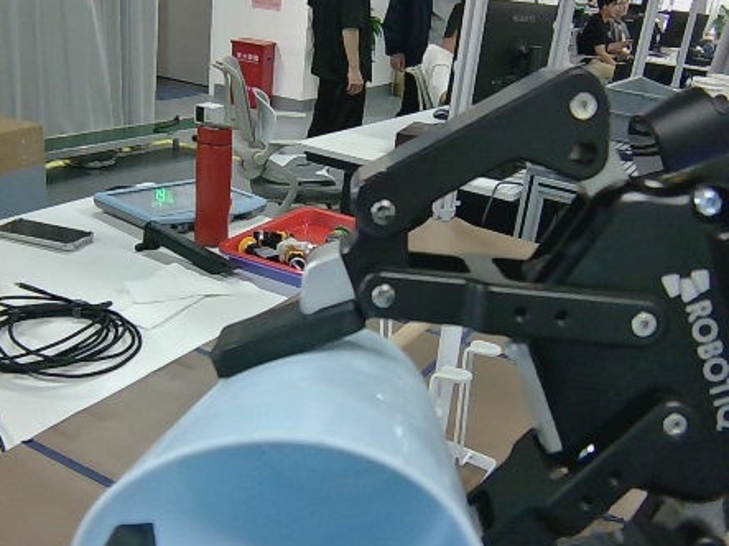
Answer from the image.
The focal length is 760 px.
<question>Checking: how far is the spot at [578, 260] from my camera right now in meters? Answer in JSON.</question>
<answer>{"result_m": 0.172}</answer>
<question>Checking: how far is the spot at [137, 254] from my camera right now in meters? Answer in JSON.</question>
<answer>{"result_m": 1.318}</answer>
<question>Checking: how far is the spot at [231, 384] from my camera right now in meters? Answer in JSON.</question>
<answer>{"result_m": 0.171}</answer>
<question>Checking: how far is the spot at [537, 474] from my camera right now in meters? Answer in JSON.</question>
<answer>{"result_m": 0.185}</answer>
<question>Checking: how far is the spot at [7, 63] from my camera right now in meters? Answer in JSON.</question>
<answer>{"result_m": 3.740}</answer>
